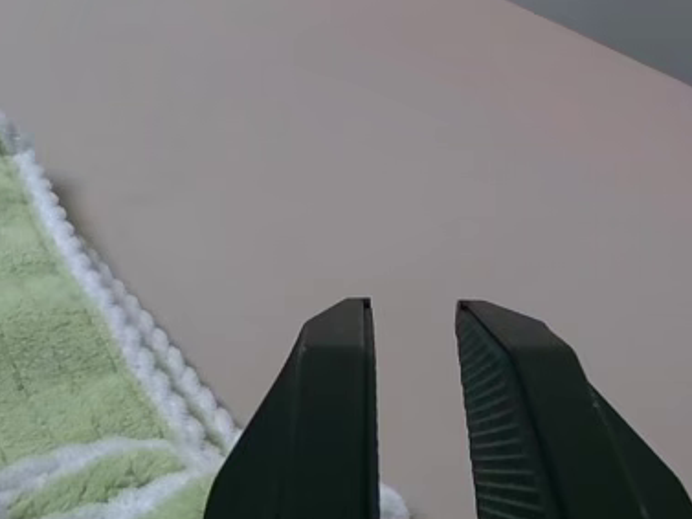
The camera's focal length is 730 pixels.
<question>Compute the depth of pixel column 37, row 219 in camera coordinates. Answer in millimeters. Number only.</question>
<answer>230</answer>
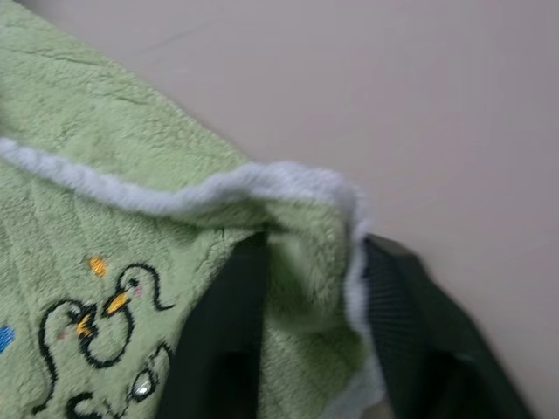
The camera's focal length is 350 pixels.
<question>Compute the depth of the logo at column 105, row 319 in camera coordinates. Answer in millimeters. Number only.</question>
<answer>117</answer>
